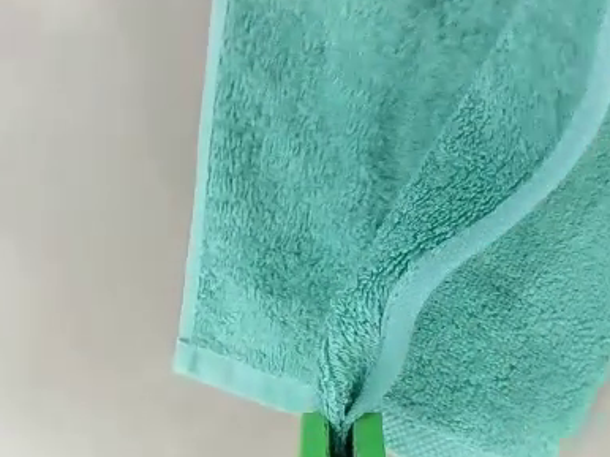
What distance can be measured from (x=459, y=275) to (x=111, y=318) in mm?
150

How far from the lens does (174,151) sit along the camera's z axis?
21.7cm

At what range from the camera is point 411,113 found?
19.2cm

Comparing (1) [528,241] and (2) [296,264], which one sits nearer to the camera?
(1) [528,241]

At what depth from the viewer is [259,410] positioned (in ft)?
0.794

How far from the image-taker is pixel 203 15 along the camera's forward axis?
0.201m

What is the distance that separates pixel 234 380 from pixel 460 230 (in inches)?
4.56

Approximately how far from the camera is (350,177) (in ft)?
0.664

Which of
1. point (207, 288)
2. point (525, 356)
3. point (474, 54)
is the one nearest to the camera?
point (474, 54)

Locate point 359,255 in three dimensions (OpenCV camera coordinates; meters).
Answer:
(0.020, 0.010, 0.209)

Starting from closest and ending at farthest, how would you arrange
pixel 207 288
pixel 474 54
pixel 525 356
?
pixel 474 54
pixel 525 356
pixel 207 288

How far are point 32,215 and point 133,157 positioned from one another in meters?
0.061

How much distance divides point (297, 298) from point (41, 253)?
4.74 inches

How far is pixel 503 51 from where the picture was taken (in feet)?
0.590

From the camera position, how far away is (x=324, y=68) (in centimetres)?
19.4

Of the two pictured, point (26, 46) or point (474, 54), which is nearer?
point (474, 54)

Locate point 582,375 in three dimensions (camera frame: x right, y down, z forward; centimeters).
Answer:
(11.1, 5.7, 20.6)

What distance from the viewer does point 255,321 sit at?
229mm

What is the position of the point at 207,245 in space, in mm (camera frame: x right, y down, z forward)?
(-38, 6, 224)

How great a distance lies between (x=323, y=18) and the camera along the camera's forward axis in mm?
189

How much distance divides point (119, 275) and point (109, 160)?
0.050 m

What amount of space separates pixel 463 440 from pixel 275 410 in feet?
0.269

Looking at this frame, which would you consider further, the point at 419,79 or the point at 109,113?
the point at 109,113
